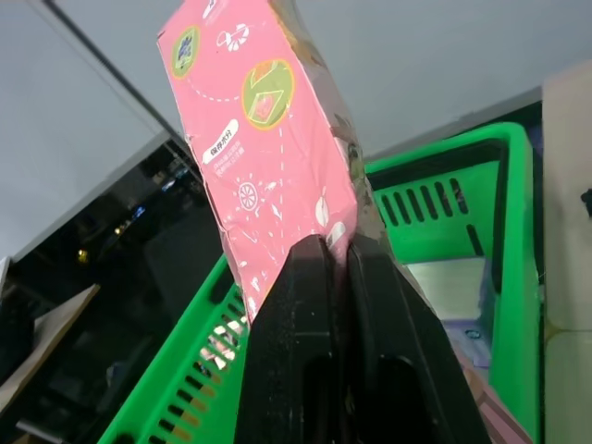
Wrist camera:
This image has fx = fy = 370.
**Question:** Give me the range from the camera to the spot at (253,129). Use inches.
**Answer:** The image puts the spot at (253,129) at a depth of 5.2 inches.

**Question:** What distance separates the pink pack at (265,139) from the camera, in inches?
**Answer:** The camera depth at the pink pack at (265,139) is 5.0 inches.

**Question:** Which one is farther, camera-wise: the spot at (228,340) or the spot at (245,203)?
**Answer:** Of the spot at (228,340) and the spot at (245,203), the one with the larger depth is the spot at (228,340).

